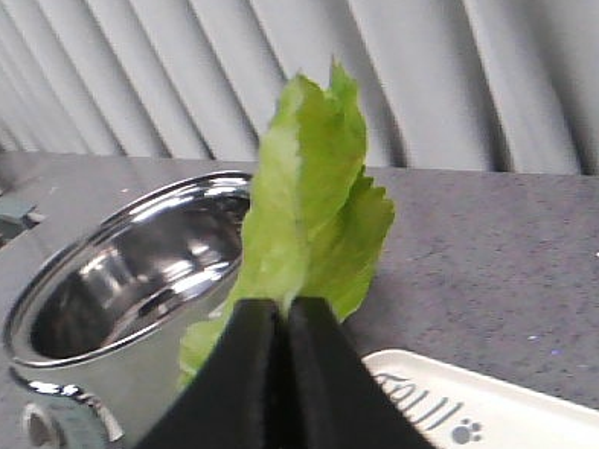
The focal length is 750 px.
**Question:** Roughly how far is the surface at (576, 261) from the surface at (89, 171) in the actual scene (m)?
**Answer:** 0.90 m.

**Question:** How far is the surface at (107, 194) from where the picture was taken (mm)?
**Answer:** 1161 mm.

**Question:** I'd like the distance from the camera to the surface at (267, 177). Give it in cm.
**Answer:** 14 cm.

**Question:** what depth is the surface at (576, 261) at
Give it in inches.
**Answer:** 24 in.

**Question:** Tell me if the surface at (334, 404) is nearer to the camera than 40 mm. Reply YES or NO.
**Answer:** NO.

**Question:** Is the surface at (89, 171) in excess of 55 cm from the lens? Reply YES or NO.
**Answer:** YES.

